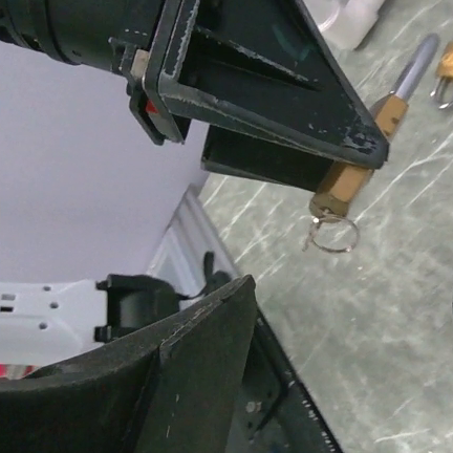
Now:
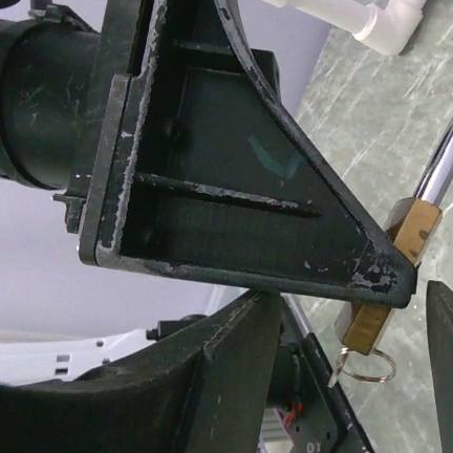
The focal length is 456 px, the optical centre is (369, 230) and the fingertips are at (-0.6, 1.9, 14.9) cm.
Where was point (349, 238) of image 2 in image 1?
[343, 111]
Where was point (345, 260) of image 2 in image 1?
[339, 127]
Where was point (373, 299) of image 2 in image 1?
[359, 158]
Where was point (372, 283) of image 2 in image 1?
[358, 146]
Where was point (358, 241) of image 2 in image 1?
[349, 114]
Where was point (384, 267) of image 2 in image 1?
[367, 136]
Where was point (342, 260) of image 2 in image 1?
[337, 126]
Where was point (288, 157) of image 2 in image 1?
[302, 45]
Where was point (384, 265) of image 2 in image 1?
[367, 134]
